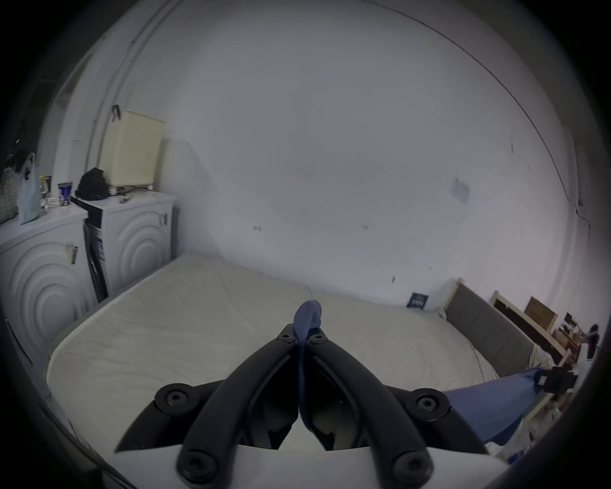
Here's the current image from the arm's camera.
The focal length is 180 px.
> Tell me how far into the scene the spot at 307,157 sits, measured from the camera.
About 997 millimeters
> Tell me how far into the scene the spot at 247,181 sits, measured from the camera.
About 1047 millimeters
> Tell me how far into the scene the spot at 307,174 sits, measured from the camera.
About 1026 millimeters
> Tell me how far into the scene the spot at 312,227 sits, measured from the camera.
About 1107 millimeters
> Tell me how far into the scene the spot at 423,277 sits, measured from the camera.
About 1166 millimeters
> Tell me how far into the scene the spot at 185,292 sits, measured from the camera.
About 685 millimeters
